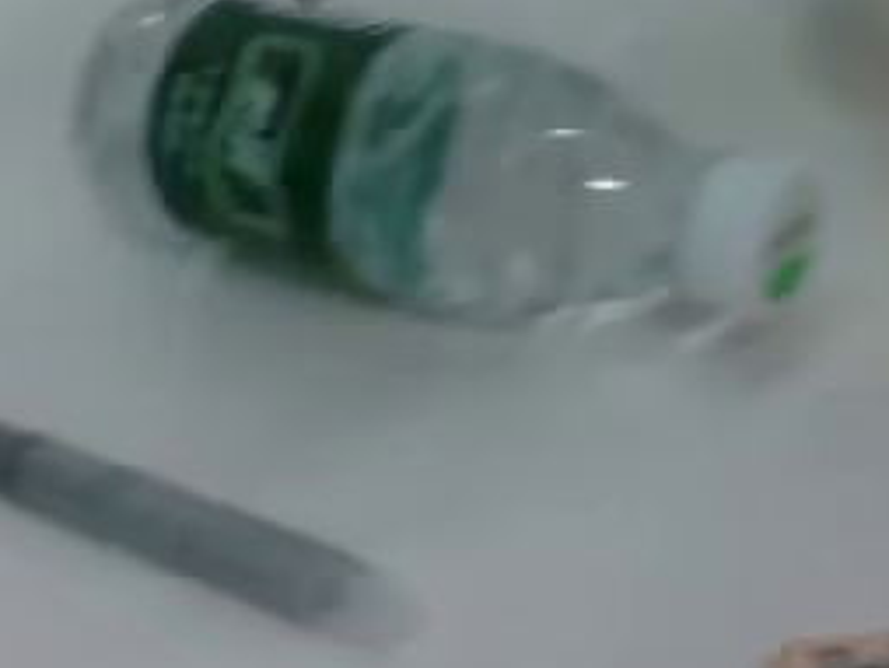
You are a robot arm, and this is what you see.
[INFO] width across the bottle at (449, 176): 6.1 cm.
